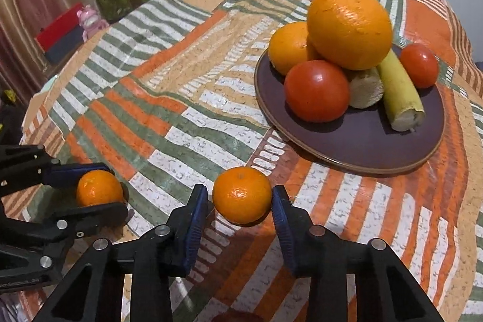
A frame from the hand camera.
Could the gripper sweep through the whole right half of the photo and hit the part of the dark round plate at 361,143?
yes

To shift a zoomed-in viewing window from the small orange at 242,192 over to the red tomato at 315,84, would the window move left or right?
right

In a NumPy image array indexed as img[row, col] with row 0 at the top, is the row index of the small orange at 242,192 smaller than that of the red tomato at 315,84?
no

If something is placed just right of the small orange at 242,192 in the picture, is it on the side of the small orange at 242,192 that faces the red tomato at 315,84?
yes

